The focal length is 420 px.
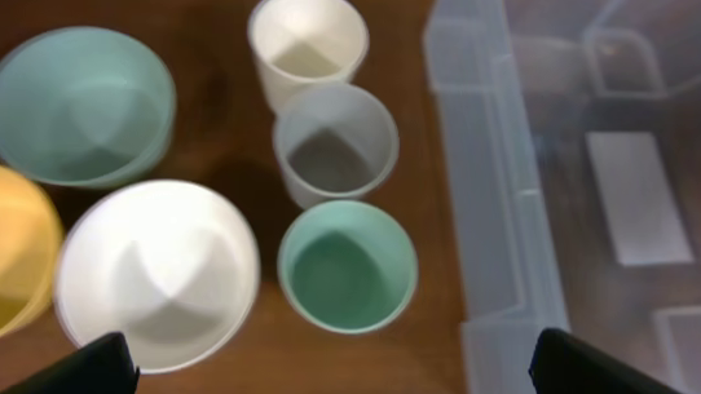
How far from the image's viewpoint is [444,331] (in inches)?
12.67

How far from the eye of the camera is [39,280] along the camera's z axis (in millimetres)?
278

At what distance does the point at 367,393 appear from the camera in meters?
0.298

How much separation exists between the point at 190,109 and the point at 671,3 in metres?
0.451

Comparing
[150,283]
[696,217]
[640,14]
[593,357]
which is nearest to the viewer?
[593,357]

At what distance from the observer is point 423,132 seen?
375 millimetres

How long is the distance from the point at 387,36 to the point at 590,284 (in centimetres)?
28.4

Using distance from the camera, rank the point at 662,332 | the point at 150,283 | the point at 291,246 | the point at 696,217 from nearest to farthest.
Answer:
1. the point at 291,246
2. the point at 150,283
3. the point at 662,332
4. the point at 696,217

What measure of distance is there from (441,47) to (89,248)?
1.003ft

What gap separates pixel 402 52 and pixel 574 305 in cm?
26.8

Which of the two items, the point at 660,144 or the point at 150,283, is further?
the point at 660,144

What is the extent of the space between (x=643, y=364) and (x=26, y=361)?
1.502 ft

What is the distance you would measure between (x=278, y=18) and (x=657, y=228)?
1.222ft

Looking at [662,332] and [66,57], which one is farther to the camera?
[662,332]

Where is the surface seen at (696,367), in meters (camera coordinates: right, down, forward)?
(0.284, 0.141, 0.347)

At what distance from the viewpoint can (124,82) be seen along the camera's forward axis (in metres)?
0.332

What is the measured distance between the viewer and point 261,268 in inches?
12.32

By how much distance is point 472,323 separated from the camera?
0.316 meters

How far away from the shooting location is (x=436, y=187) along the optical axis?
14.18 inches

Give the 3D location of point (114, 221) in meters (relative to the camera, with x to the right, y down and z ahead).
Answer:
(-0.156, 0.016, 0.271)

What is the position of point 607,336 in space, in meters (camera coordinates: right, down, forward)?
(0.209, 0.114, 0.342)

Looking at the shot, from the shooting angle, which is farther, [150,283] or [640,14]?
[640,14]

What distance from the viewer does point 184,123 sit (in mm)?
338
